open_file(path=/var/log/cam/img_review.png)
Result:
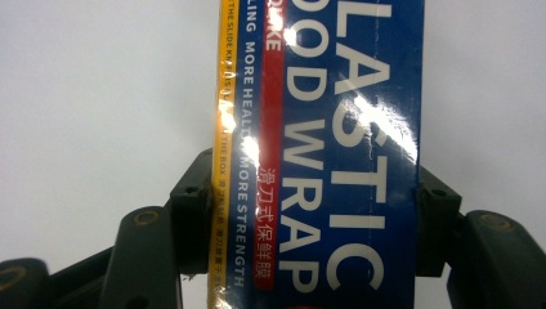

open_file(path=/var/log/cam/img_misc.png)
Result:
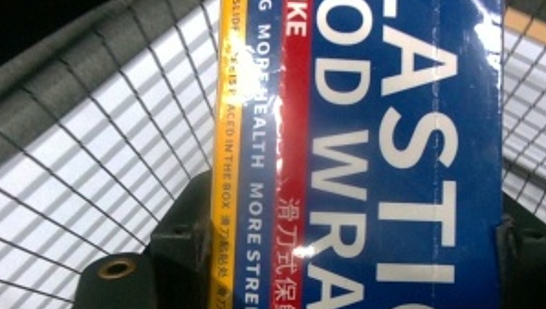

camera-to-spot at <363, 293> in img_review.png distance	63 millimeters.
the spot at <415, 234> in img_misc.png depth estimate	61 millimeters.
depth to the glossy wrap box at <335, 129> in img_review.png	63 millimeters.
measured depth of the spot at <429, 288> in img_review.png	139 millimeters.
